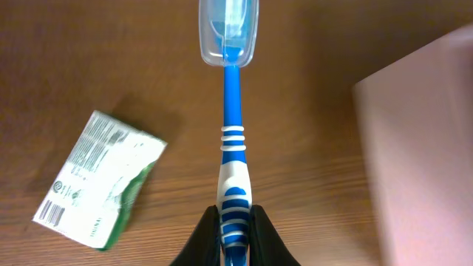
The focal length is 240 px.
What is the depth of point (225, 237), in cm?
8.3
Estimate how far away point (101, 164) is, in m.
0.172
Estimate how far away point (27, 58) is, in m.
0.207
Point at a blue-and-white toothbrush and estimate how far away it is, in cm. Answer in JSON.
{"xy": [227, 36], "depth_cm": 9.7}
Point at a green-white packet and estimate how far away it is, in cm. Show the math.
Location: (84, 210)
Edges: (71, 238), (127, 125)
Size in the image = √((127 − 71)² + (238 − 125)²) = 126 px
Actual size ≈ 8.6 cm
Distance = focal length × actual size / size in the image = 240 × 8.6 / 126 = 16.4 cm
